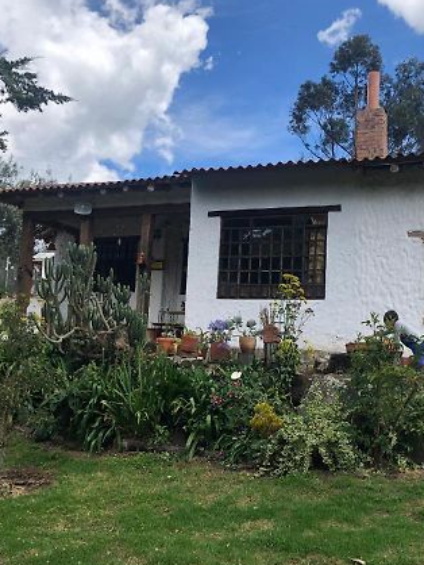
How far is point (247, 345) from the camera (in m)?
9.180
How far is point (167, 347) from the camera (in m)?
9.789
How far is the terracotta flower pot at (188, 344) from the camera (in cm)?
964.8
